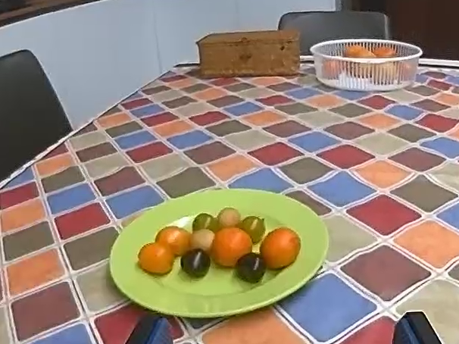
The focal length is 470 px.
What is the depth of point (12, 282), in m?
0.44
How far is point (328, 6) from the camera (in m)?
2.00
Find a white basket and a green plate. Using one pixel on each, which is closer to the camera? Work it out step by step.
White basket: at (341, 70), depth ≈ 97.0 cm
Green plate: at (210, 296), depth ≈ 40.2 cm
Depths: 40.2 < 97.0
Closer to the camera: green plate
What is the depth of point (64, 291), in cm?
42.6
